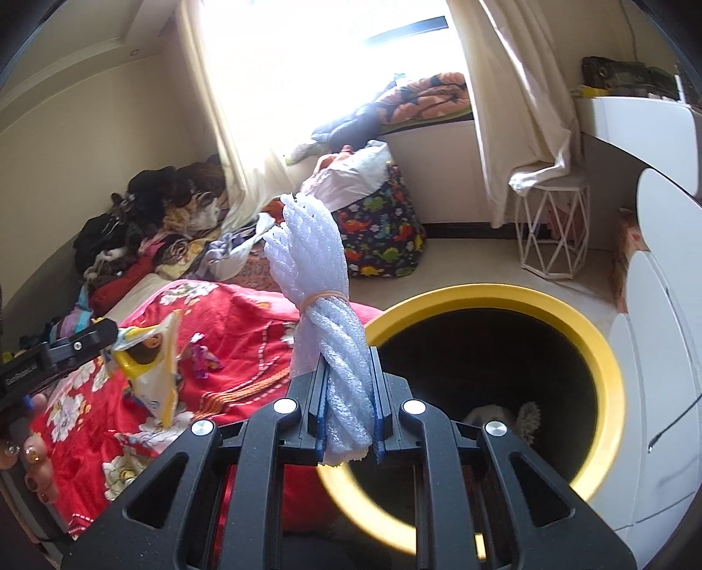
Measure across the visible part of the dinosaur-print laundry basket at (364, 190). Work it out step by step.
Actual size ≈ 61.0 cm
Edge pixels: (339, 160), (402, 276)
Size in the image = √((402 − 339)² + (276 − 160)²) = 132 px
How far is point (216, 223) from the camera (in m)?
1.641
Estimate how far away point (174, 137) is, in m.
1.919
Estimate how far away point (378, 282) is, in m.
1.324
